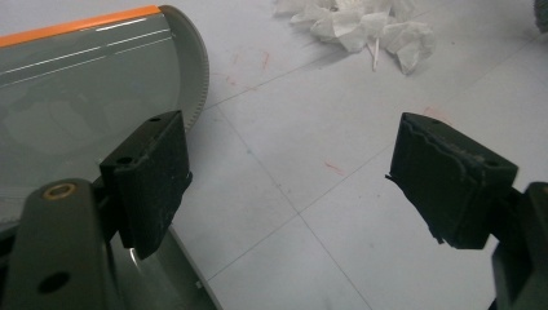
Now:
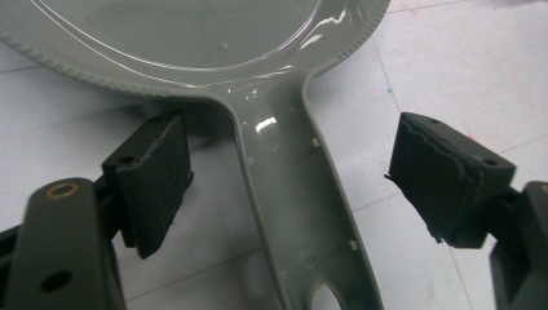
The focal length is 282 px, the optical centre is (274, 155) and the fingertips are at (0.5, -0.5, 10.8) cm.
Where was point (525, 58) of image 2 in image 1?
[355, 94]
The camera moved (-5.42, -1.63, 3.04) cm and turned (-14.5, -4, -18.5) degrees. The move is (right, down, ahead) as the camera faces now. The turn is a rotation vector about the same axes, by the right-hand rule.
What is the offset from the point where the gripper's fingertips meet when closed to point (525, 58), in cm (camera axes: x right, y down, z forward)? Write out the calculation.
Same point in image 1: (355, 94)
Lens distortion: small
Without the rotation = (355, 94) rotated by (14.5, 4, 18.5) degrees = (413, 49)
Parallax in x = 413 - 525 = -112 px
Pixels from centre = 413 - 274 = 139 px
Depth = (focal length * move right - pixels from centre * move ahead) / parallax = (282 * (-5.42) - 139 * 3.04) / (-112) = (-1528.44 - 422.56) / (-112) = -1951 / (-112) = 17.4 cm
Right of the camera ≈ 15.7 cm
Down from the camera ≈ -6.0 cm
From the fingertips = (right, down, depth) - fingertips = (15.7, -6.0, 17.4) - (0.5, -0.5, 10.8) = (15.2, -5.5, 6.6) cm
Between the fingers? no
